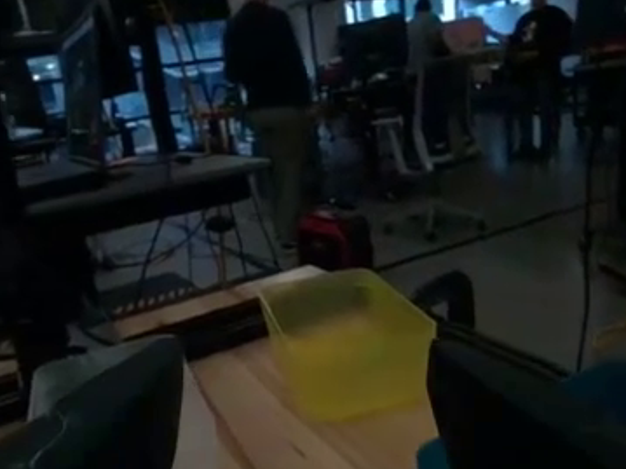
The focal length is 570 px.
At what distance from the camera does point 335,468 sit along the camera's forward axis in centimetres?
41.5

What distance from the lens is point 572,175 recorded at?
4.30m

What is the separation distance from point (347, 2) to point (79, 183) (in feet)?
14.92

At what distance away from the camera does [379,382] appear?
0.47 meters

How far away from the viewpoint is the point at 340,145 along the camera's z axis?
4.48 metres

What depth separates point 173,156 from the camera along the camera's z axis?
121.2 centimetres

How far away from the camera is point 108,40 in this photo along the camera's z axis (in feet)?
2.85

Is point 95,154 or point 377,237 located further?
point 377,237

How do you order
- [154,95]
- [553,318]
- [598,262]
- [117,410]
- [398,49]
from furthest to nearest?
[398,49] → [598,262] → [553,318] → [154,95] → [117,410]

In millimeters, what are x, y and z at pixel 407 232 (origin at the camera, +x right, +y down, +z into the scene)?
(593, -7, 3716)

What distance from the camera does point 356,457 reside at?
424mm

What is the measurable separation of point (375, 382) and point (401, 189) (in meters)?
4.00

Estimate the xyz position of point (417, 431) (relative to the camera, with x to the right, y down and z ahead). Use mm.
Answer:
(82, 156, 450)

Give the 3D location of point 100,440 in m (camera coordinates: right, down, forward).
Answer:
(-0.025, 0.024, 0.063)

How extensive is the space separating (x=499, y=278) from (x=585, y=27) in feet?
4.25

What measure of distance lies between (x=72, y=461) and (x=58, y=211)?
843mm

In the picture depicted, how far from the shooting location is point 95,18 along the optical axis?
864 mm

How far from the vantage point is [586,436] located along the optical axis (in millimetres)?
69

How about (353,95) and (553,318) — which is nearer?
(553,318)

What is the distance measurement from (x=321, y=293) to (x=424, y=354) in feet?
0.58

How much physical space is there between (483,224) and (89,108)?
3.07m

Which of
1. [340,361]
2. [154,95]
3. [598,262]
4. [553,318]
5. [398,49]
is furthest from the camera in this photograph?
[398,49]
